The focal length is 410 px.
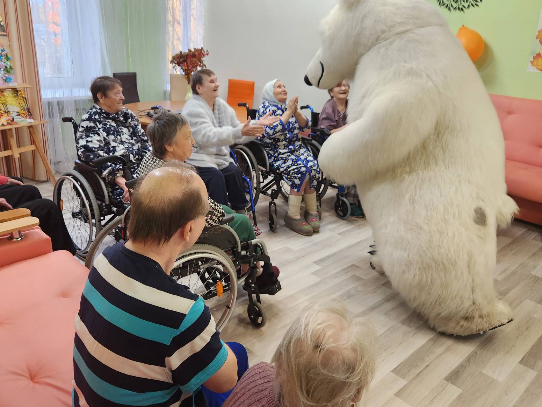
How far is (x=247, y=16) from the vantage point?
407 cm

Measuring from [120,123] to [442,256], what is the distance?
1.96m

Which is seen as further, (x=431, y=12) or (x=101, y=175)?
(x=101, y=175)

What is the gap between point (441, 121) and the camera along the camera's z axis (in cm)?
181

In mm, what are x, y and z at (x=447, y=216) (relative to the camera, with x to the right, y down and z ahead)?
(762, 53, 1821)

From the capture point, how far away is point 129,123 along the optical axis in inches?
102

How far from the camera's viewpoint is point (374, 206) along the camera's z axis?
2.04 metres

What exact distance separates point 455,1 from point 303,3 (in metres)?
1.47

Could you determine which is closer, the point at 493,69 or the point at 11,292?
the point at 11,292

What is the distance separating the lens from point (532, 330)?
7.13 feet

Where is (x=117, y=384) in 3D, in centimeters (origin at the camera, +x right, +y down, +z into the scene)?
(-30, 35, 80)

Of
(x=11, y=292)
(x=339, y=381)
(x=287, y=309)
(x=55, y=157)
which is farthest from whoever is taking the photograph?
(x=55, y=157)

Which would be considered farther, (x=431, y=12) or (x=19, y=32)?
(x=19, y=32)

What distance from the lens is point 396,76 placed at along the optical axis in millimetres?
1787

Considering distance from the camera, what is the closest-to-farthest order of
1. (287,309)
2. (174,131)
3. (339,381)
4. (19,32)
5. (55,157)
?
1. (339,381)
2. (174,131)
3. (287,309)
4. (19,32)
5. (55,157)

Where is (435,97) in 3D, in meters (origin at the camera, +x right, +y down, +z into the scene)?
(0.69, -0.45, 1.75)

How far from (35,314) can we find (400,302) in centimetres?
178

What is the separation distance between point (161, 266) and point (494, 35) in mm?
4036

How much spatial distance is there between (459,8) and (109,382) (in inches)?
172

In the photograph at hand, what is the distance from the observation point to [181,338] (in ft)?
2.64

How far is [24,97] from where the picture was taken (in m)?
3.31

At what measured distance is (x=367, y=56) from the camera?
1.90m

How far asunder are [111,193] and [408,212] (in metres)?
1.57
